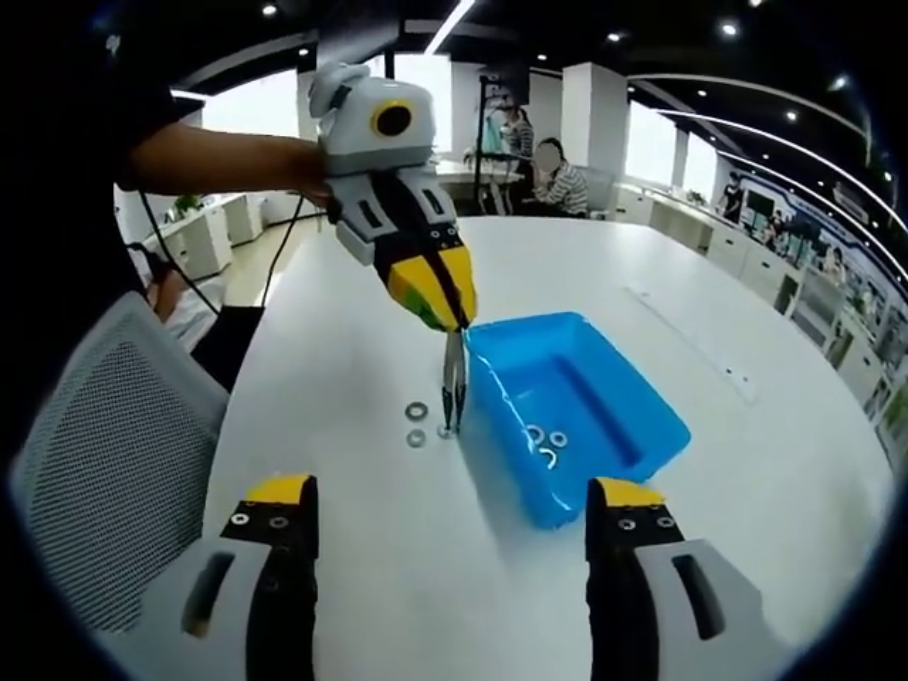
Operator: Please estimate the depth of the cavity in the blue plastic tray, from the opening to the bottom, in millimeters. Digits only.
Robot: 50
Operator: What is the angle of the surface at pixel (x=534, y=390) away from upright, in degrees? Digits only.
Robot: 89
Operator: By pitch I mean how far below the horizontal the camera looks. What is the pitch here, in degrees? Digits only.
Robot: 37
